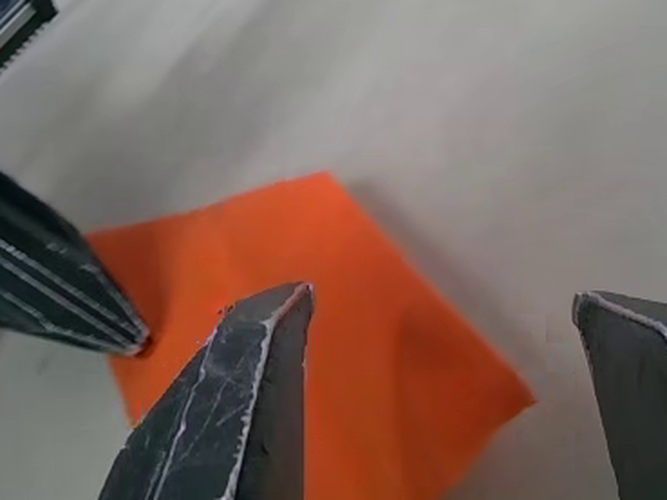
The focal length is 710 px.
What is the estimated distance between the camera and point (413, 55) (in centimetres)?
15.3

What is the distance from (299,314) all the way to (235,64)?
118mm

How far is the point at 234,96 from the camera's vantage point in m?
0.184

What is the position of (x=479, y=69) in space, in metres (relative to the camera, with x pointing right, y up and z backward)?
(0.030, 0.037, -0.141)

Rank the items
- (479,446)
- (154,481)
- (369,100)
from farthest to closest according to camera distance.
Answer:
1. (369,100)
2. (479,446)
3. (154,481)

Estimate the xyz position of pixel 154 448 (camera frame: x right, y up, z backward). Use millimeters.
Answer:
(-16, -18, -68)

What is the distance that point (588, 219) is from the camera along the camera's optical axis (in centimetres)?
11.4

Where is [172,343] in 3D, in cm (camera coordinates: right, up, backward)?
(-3.4, -2.0, -15.7)

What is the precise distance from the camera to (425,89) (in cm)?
14.7

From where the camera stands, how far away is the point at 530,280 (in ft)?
0.376

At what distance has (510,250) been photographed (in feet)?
0.391

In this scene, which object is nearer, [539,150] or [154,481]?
[154,481]

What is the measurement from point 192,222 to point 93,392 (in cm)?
4.3

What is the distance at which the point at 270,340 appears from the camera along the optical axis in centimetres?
7.8

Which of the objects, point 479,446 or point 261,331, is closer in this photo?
point 261,331

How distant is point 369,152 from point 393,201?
1.5 cm

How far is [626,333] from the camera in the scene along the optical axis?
8.1 cm

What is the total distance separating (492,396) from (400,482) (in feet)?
0.069

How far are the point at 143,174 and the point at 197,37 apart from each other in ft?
0.146

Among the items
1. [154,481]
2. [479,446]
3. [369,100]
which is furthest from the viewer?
[369,100]

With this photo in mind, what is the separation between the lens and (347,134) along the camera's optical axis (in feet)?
0.507

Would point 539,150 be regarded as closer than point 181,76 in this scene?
Yes

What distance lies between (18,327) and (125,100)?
0.079 meters
